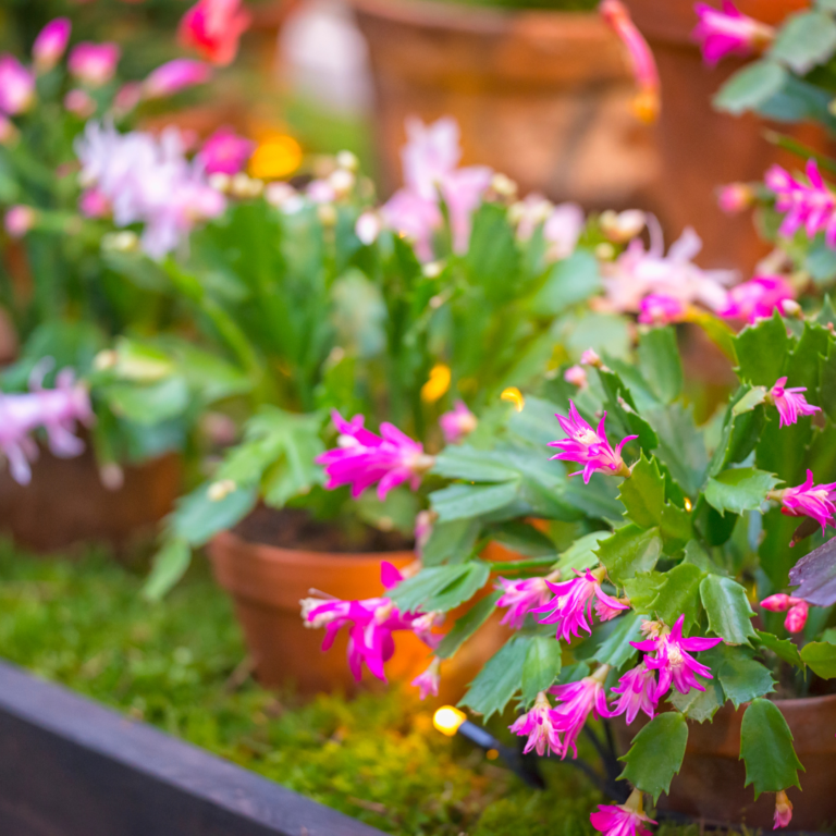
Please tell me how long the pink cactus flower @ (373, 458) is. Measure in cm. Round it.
5cm.
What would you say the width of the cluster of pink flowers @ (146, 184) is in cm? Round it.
9cm.
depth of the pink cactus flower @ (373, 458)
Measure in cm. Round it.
61cm.
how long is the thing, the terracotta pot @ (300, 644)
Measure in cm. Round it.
14cm.
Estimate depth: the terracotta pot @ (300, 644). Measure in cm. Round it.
73cm.
